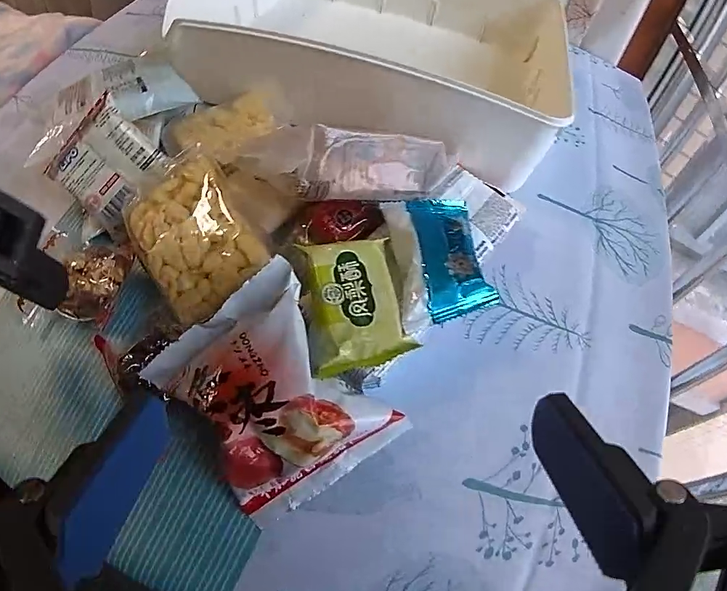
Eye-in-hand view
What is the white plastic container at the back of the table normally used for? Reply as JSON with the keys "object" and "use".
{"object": "white plastic container", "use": "storing and holding items"}

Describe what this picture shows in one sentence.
A gripper is held over a table with a patterned cloth, where a pile of individually wrapped snacks lies in front of a white plastic bin.

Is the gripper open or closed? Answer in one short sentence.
The gripper is open.

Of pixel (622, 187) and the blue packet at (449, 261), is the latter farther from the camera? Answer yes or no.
No.

